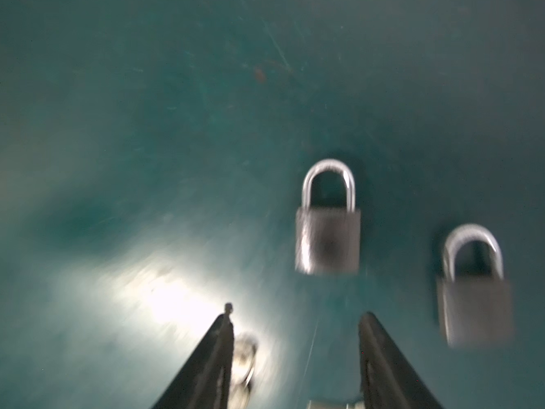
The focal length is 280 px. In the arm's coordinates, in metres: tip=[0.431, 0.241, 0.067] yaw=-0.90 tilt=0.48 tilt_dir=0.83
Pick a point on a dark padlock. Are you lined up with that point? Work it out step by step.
Dark padlock: at (327, 241)
Where the gripper would land: (300, 273)
Error right in the picture ~ 0.014 m
Error up in the picture ~ 0.019 m
Picture right, in the arm's axes = (cos(yaw), sin(yaw)) = (cos(-0.90), sin(-0.90)) = (0.622, -0.783)
Picture up, in the arm's axes = (-sin(yaw), cos(yaw)) = (0.783, 0.622)
Move = error right * picture right + error up * picture up = 0.014 * (0.622, -0.783) + 0.019 * (0.783, 0.622) = (0.024, 0.001) m
New position = tip + move = (0.431, 0.241) + (0.024, 0.001) = (0.455, 0.242) m
Length of the move = sqrt(0.024**2 + 0.001**2) = 0.024 m
Lined up (within 0.02 m)? 0.024 >= 0.02, so no
